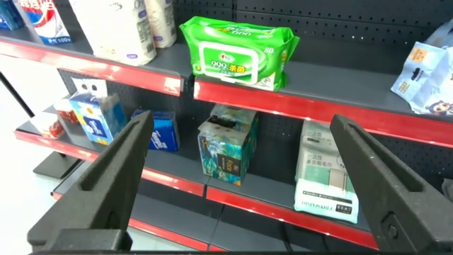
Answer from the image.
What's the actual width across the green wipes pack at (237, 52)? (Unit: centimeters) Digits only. 11.7
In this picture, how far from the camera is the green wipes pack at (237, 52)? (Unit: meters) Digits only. 0.431
